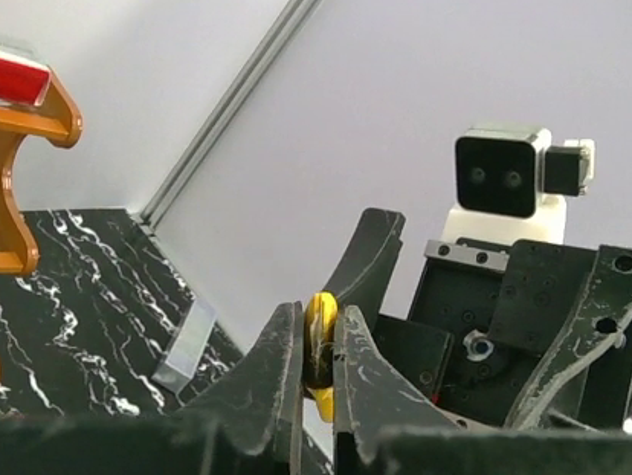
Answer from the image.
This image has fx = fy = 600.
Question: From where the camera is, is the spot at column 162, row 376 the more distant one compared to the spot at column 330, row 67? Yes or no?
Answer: No

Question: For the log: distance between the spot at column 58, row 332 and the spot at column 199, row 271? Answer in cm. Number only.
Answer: 33.7

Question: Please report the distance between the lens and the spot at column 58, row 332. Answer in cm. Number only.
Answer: 76.5

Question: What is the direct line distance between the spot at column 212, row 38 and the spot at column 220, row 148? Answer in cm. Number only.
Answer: 21.3

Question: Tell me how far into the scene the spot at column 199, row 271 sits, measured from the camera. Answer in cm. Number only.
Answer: 107.4

